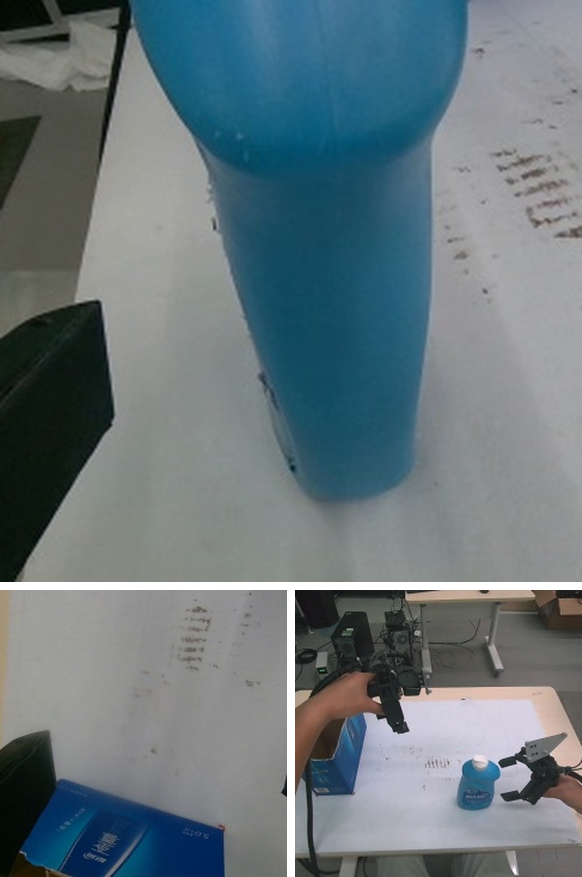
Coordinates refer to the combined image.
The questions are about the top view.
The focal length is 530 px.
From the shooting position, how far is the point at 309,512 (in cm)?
17.9

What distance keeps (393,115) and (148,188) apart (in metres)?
0.261

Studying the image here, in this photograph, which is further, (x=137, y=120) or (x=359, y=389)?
(x=137, y=120)

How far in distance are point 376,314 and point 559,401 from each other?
126 mm

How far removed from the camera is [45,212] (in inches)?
55.23

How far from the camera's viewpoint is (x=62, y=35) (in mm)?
1870

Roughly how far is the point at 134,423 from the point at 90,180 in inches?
54.92

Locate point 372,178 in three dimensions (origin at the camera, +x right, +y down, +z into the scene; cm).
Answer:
(1.2, -1.6, 7.5)

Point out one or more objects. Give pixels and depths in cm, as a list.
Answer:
- bottle [328,243]: 8.5 cm

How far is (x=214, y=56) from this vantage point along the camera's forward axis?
69 millimetres

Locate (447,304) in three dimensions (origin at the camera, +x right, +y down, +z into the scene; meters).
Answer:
(0.068, 0.006, 0.227)

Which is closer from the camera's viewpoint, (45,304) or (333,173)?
(333,173)

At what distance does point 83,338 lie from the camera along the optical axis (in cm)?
8.5

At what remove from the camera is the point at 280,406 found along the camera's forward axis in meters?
0.137

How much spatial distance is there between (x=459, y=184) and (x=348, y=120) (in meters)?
0.223

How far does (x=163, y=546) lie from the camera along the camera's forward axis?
17.9 cm

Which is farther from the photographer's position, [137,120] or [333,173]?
[137,120]

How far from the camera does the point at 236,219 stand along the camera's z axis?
87 millimetres
